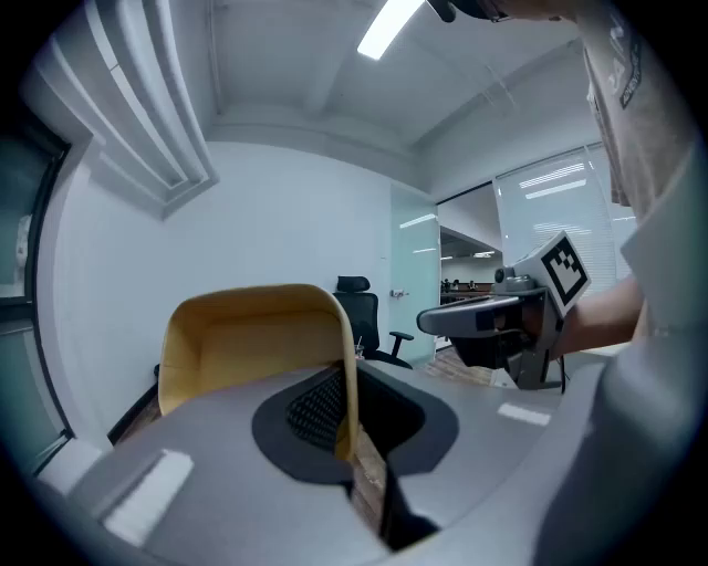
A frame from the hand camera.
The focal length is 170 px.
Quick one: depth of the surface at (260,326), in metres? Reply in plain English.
From where the picture was taken, the surface at (260,326) is about 0.138 m away.

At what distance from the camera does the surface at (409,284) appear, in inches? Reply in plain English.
The distance from the camera to the surface at (409,284) is 80.8 in.

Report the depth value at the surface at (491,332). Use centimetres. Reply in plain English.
Along the camera's viewing axis, the surface at (491,332) is 14.2 cm out.

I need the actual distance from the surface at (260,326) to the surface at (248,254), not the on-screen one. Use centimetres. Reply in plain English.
As the crow flies, the surface at (260,326) to the surface at (248,254) is 149.3 cm.

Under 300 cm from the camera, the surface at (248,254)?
Yes

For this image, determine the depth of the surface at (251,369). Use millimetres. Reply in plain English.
The distance between the lens and the surface at (251,369) is 128 mm.

